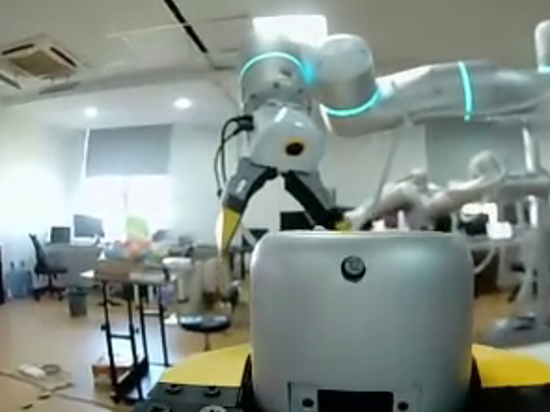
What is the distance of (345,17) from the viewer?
288.6 cm

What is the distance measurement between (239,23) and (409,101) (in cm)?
284.0

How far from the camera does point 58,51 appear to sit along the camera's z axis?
3.274 m

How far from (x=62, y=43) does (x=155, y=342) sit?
274.8cm

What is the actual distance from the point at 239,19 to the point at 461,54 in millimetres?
2142

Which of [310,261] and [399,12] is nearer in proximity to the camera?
[310,261]

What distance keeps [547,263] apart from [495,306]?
78.10 inches

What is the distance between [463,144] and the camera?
454.7 cm

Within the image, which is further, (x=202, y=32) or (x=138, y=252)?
(x=202, y=32)

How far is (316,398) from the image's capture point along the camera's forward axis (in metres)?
0.075

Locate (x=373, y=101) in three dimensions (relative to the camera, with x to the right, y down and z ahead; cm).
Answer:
(15.4, -16.6, 59.7)

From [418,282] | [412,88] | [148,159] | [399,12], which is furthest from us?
[148,159]

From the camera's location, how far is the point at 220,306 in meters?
3.516

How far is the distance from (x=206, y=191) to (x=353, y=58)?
14.867ft

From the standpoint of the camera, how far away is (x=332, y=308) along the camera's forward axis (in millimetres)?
75

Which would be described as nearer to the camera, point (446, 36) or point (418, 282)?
point (418, 282)

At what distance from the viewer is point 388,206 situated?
5.316ft

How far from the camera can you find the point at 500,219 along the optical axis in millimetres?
4680

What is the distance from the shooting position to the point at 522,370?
7.7cm

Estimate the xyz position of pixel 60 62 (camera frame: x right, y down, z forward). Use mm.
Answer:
(-2321, -1390, 3496)

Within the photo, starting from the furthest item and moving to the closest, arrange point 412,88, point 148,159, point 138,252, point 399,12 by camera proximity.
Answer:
point 148,159 > point 399,12 > point 138,252 > point 412,88

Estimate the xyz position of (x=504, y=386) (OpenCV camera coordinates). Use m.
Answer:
(0.049, 0.043, 0.072)

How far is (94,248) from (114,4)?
10.709 feet
